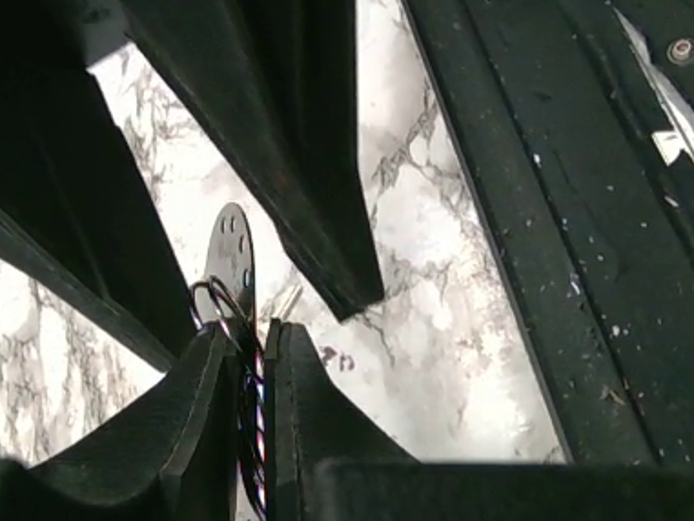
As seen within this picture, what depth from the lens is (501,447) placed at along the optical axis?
0.31 m

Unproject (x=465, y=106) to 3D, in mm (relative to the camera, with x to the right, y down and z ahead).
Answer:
(60, -79, 370)

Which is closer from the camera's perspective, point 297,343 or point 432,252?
point 297,343

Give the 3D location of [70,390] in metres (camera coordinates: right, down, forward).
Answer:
(-0.176, 0.083, 0.440)

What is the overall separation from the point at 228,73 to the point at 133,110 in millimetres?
414

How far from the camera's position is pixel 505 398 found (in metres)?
0.31

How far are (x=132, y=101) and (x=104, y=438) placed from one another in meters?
0.45

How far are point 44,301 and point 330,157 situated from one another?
39.8 cm

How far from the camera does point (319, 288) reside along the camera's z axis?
140mm

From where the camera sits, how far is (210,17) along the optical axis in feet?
0.34

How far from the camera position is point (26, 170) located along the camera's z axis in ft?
0.45

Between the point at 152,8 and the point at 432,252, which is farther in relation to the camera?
the point at 432,252

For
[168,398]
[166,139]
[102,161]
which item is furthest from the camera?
[166,139]

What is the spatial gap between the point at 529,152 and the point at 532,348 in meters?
0.10

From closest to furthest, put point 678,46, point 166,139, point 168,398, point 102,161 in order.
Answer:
point 168,398 → point 102,161 → point 678,46 → point 166,139

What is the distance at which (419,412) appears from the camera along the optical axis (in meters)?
0.33

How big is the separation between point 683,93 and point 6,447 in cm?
43.8

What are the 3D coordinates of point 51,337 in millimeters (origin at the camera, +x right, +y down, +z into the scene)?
(-198, 52, 464)

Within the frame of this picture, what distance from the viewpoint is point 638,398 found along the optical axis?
11.47 inches

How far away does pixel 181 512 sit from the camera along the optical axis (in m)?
0.06

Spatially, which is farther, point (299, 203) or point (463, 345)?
point (463, 345)

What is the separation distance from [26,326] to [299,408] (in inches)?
17.42

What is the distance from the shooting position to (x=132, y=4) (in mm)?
100
